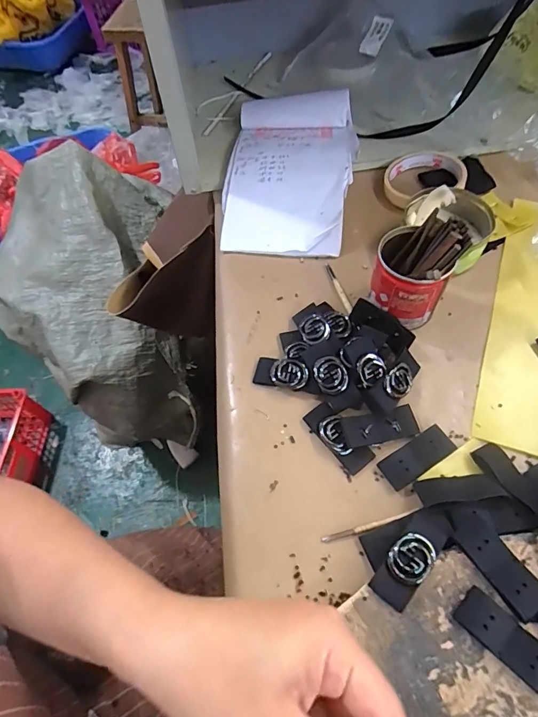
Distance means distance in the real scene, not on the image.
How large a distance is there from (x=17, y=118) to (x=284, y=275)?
248.6cm

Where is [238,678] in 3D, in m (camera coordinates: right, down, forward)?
(-0.012, 0.127, 0.168)

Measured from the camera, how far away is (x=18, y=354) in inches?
51.13

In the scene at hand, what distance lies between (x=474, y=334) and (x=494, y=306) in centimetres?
4.2

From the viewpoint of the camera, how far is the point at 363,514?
316 mm

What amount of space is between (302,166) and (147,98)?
201.8 centimetres

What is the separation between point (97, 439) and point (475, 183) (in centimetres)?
103.1

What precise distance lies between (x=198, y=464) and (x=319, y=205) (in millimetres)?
750

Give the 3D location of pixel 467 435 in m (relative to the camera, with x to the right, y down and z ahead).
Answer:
(0.163, 0.063, 0.346)

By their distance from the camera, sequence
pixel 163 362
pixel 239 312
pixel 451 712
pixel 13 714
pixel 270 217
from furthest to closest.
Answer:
pixel 163 362 → pixel 270 217 → pixel 239 312 → pixel 451 712 → pixel 13 714

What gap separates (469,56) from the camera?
50.2cm

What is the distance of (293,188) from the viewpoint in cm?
48.9

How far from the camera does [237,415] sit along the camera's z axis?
0.36 m

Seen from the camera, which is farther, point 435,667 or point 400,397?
point 400,397

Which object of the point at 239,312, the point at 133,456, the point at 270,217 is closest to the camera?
the point at 239,312

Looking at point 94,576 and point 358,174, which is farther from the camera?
point 358,174

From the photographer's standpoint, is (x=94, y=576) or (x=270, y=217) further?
(x=270, y=217)

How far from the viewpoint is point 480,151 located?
1.729 ft

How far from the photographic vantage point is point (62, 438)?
1153mm

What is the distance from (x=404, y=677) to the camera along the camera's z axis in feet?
0.84

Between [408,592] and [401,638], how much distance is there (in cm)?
2.7

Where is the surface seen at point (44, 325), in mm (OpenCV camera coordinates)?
(-436, -64, 821)

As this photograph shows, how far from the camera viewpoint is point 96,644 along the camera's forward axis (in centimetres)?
18.6
